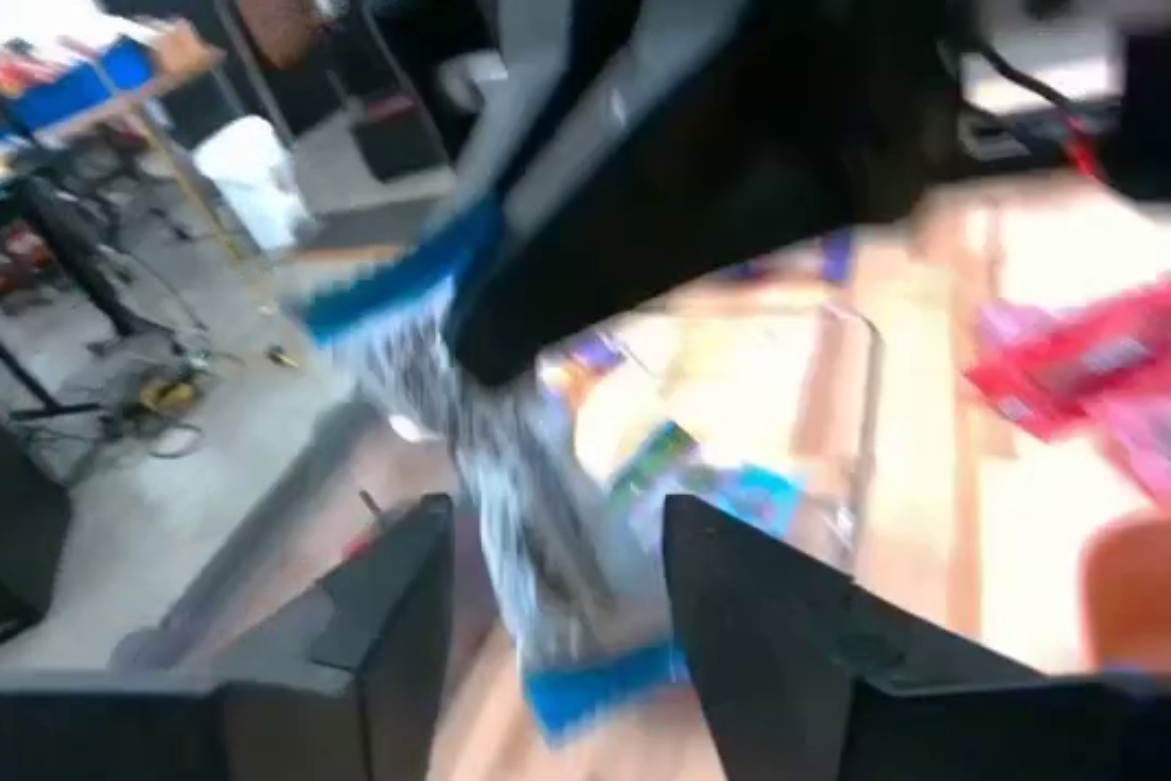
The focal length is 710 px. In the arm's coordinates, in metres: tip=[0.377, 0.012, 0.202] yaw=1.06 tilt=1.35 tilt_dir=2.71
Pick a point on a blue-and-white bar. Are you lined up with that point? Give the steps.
Blue-and-white bar: at (513, 515)
Where the gripper would land if it went straight down: (589, 592)
Offset right in the picture ≈ -0.008 m
Offset up in the picture ≈ 0.006 m
Picture right, in the arm's axes = (cos(yaw), sin(yaw)) = (cos(1.06), sin(1.06)) = (0.489, 0.872)
Picture up, in the arm's axes = (-sin(yaw), cos(yaw)) = (-0.872, 0.489)
Move = offset right × picture right + offset up × picture up = -0.008 × (0.489, 0.872) + 0.006 × (-0.872, 0.489) = (-0.009, -0.004) m
New position = tip + move = (0.377, 0.012) + (-0.009, -0.004) = (0.368, 0.008) m
Length of the move = √((-0.009)² + (-0.004)²) = 0.010 m
Lined up (within 0.02 m)? 0.010 < 0.02, so yes
